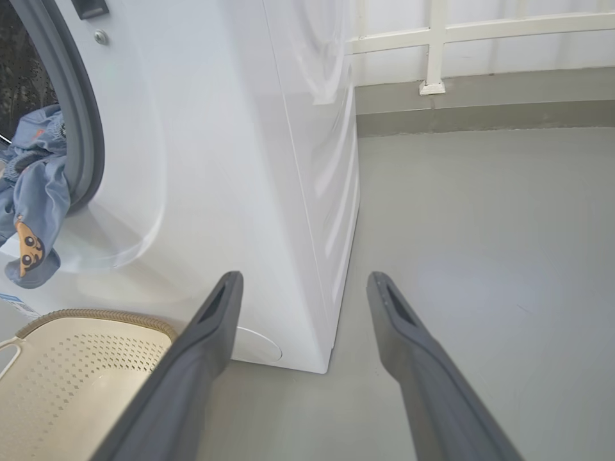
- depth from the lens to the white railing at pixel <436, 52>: 81 centimeters.
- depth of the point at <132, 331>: 41 centimeters.
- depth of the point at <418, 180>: 74 centimeters.
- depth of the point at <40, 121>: 31 centimeters.
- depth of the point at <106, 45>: 19 centimeters.
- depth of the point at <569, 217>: 58 centimeters.
